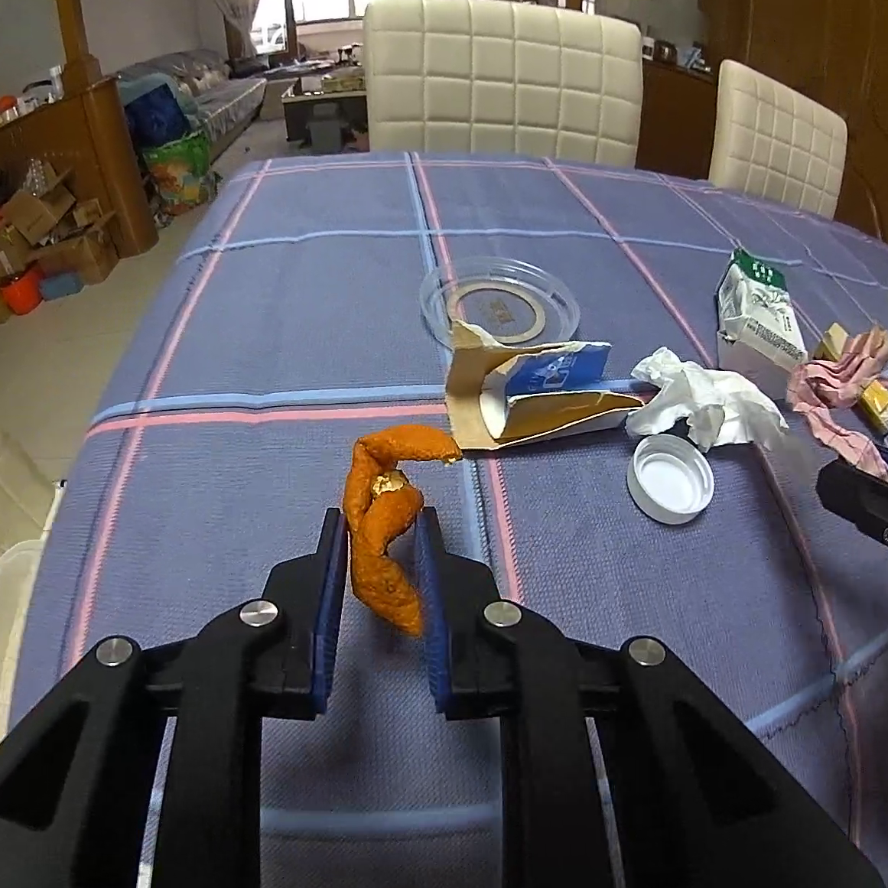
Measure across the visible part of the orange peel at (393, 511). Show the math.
True size: about 5.2 cm
Endpoints: (371, 608), (413, 425)
Size in pixels = sqrt((413 - 371)^2 + (608 - 425)^2) = 188 px
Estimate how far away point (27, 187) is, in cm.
142.1
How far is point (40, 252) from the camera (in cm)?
161.1
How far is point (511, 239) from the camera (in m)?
0.314
